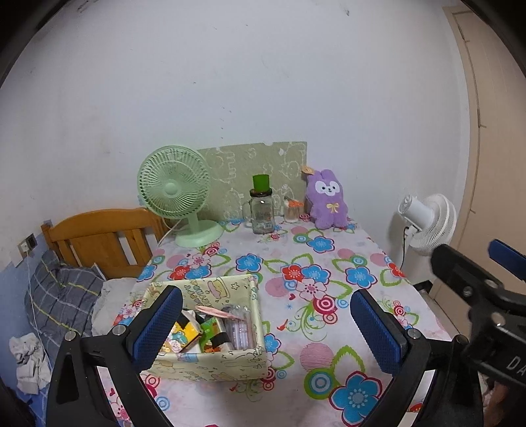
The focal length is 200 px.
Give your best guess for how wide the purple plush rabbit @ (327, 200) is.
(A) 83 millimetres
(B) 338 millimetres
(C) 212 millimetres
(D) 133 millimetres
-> D
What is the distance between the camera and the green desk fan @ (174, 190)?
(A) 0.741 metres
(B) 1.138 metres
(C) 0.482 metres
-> C
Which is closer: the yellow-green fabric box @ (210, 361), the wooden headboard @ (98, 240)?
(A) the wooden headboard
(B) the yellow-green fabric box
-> B
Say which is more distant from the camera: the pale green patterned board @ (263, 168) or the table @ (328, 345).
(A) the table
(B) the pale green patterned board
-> B
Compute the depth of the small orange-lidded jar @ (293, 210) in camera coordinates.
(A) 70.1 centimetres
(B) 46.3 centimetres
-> A
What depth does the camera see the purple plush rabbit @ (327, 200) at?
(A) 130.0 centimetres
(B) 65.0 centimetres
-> B
